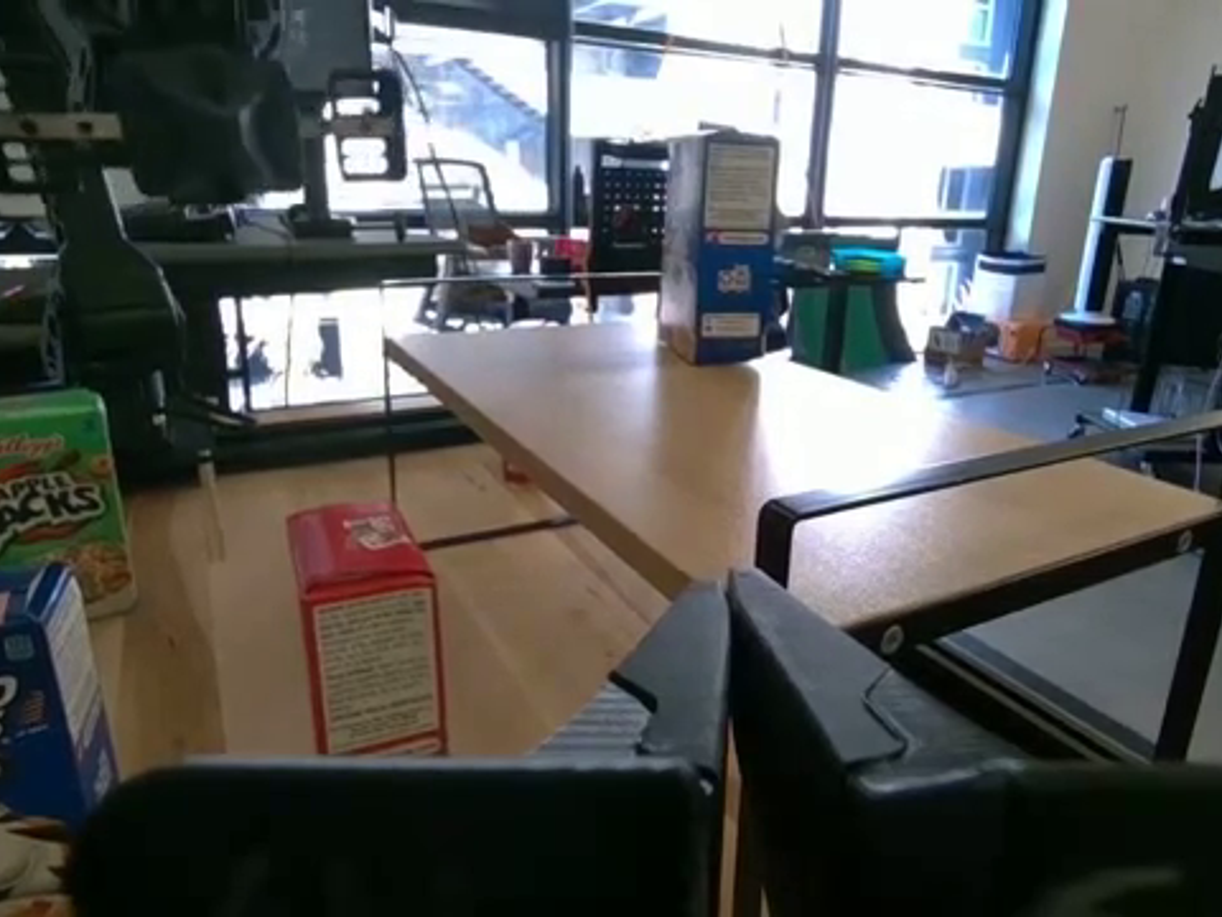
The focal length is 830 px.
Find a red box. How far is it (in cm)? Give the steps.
Position in the image: (367, 589)
Edges: (305, 641), (436, 622)
Apparent span = √((436 − 305)² + (641 − 622)²) = 132 px
True span ≈ 4.1 cm
Distance from the camera = focal length × true span ÷ apparent span = 830 × 4.1 ÷ 132 = 25.8 cm
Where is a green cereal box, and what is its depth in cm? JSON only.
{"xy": [21, 447], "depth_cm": 42.4}
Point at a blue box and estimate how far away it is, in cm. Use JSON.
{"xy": [719, 296], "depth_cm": 45.6}
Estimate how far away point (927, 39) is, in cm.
467.1
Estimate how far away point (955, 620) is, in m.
0.213
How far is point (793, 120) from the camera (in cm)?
452.5
